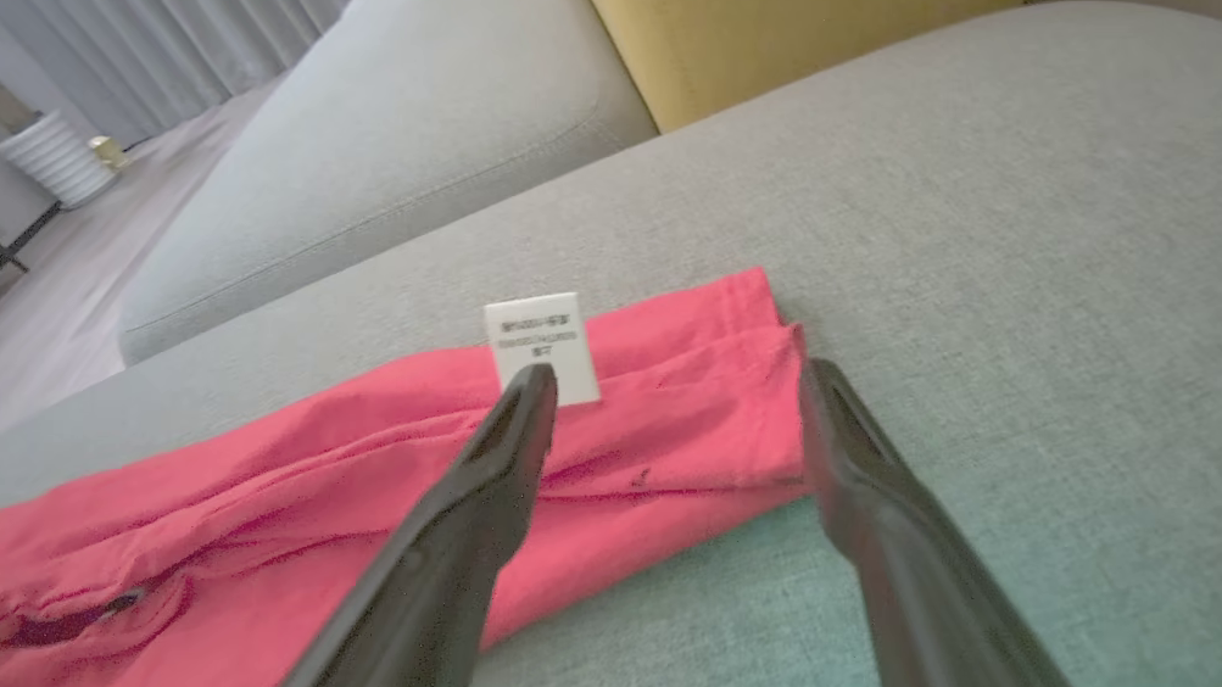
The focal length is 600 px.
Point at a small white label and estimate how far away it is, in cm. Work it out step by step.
Pixel: (535, 324)
Edges: (496, 363), (586, 342)
Span in the image = sqrt((586 - 496)**2 + (363 - 342)**2) = 92 px
True span ~ 2.5 cm
Depth = focal length * true span / span in the image = 600 * 2.5 / 92 = 16.3 cm
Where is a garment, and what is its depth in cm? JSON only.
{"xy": [210, 543], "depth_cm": 18.5}
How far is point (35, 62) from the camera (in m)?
2.90
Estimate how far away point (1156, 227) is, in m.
0.19
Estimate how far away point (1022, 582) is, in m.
0.13
